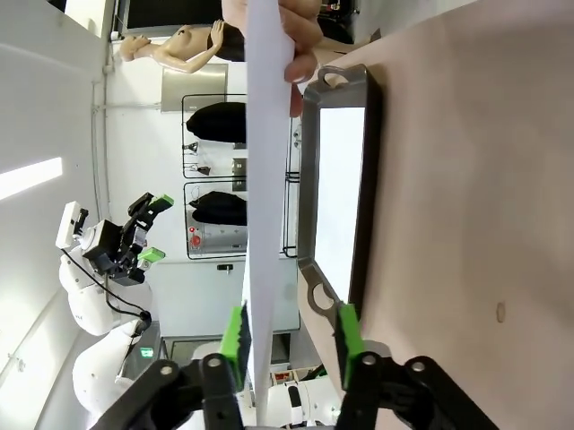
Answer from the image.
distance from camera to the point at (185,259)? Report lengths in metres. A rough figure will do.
Around 4.26 metres.
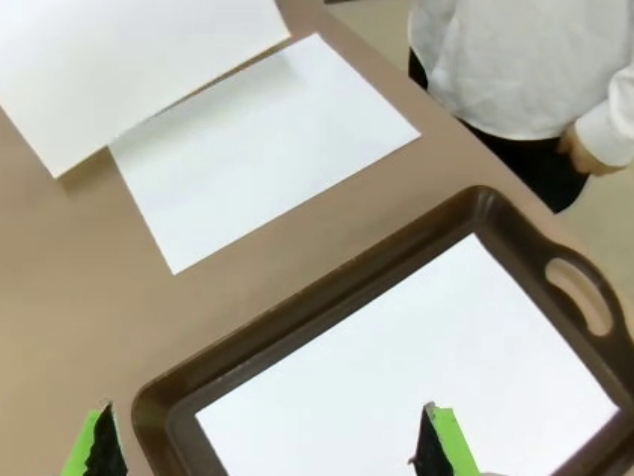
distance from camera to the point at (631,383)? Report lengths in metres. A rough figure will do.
Around 0.40 metres.
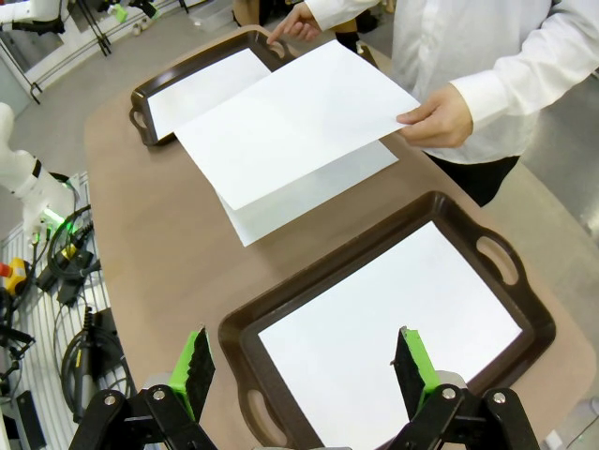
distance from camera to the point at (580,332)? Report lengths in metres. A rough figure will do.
Around 0.35 metres.
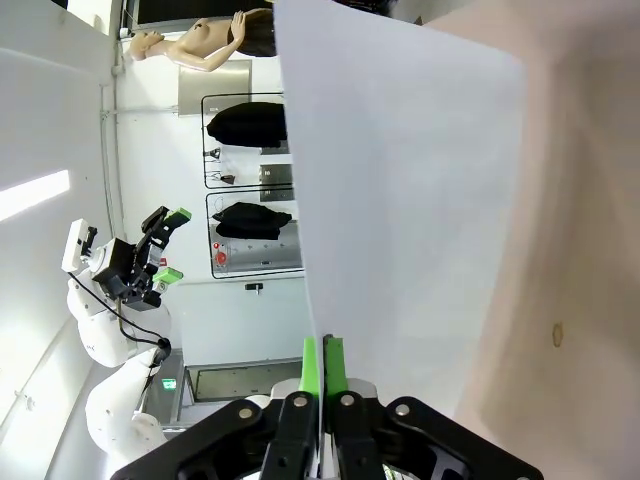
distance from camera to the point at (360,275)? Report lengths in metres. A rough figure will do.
Around 0.14 metres.
